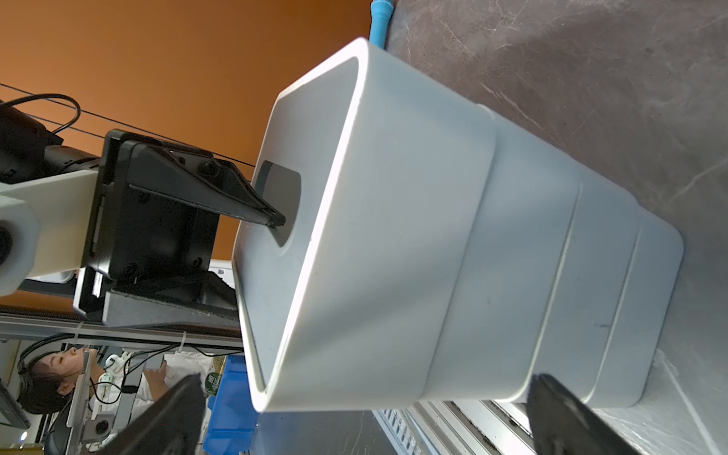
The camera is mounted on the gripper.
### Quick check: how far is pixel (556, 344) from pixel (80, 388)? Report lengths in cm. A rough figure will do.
77 centimeters

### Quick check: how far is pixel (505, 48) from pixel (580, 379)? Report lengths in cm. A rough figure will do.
34 centimeters

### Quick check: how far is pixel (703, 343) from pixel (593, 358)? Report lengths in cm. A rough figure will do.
8 centimeters

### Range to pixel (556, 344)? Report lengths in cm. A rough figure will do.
17 centimeters

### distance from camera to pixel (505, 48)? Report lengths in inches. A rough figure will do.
15 inches

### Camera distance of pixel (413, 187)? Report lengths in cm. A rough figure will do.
11 centimeters

